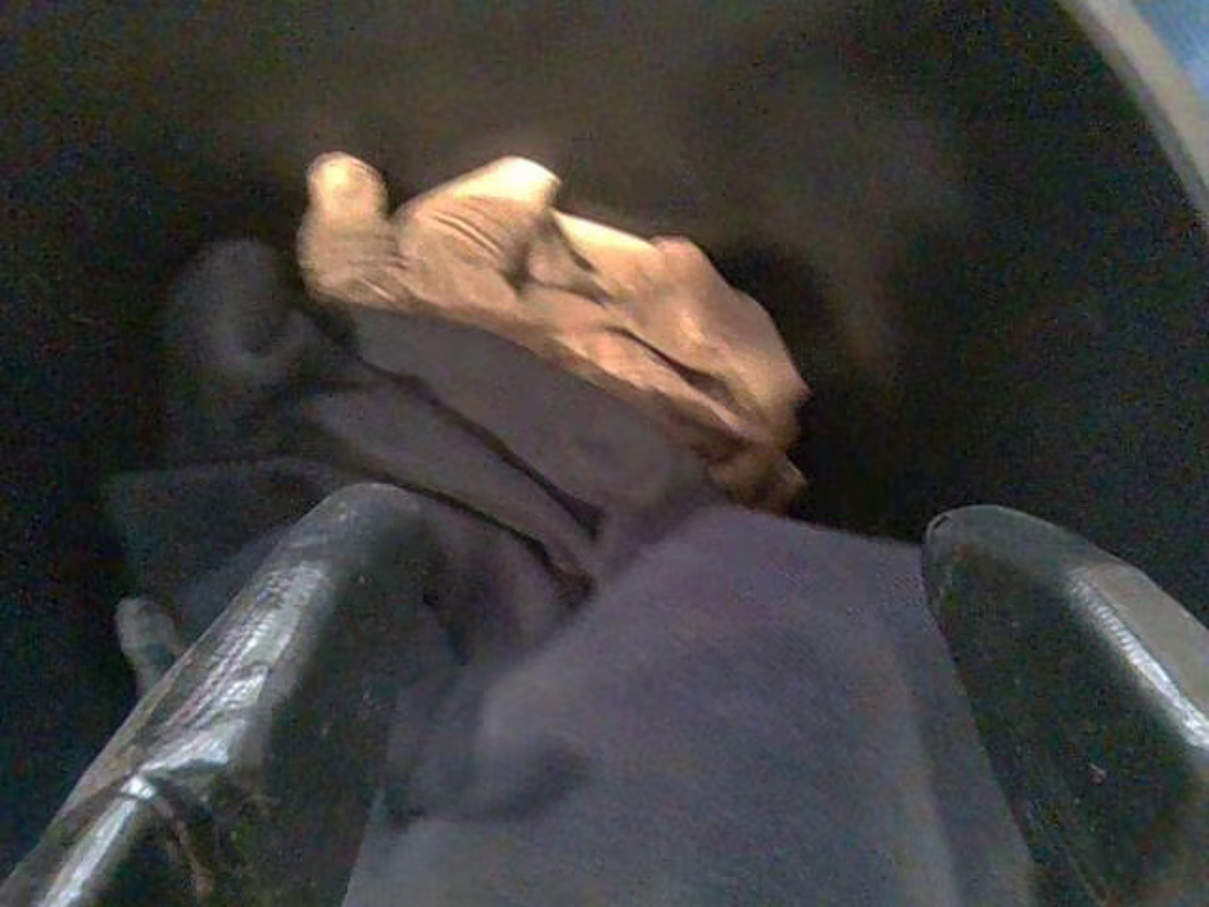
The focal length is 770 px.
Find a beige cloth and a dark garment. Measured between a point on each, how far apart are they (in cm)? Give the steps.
Beige cloth: at (631, 312), depth ≈ 28.5 cm
Dark garment: at (682, 698), depth ≈ 10.7 cm
Gap in the image plane ≈ 8.7 cm
Depth gap = 28.5 − 10.7 = 17.8 cm
Total distance = √(gap in the image plane² + depth gap²) = √(8.7² + 17.8²) = 19.8 cm
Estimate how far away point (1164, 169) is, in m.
0.128
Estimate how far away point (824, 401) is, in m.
0.271
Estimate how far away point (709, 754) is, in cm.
10.1
